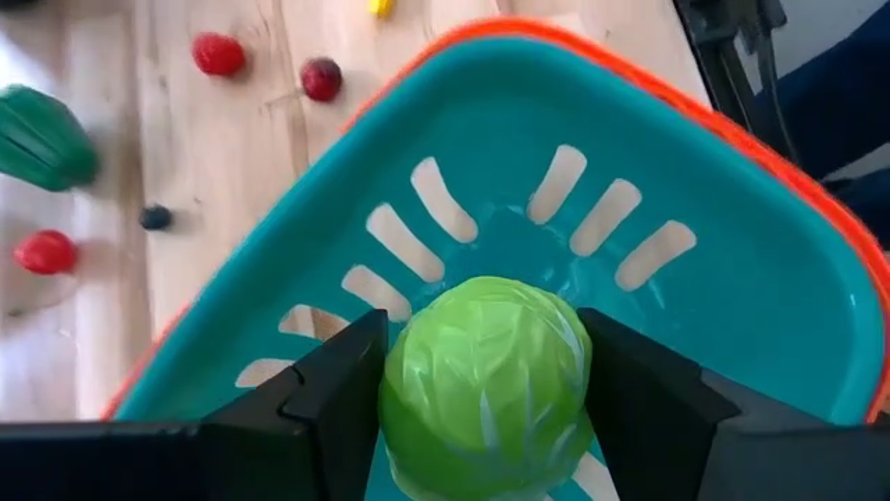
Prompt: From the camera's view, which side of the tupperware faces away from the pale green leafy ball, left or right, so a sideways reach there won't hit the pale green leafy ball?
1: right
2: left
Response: 1

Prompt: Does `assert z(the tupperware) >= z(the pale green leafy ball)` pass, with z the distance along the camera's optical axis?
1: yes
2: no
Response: 1

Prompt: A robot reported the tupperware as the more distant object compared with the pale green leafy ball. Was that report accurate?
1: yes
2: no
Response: 1

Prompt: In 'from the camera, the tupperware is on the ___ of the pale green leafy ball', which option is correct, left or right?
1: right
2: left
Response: 1

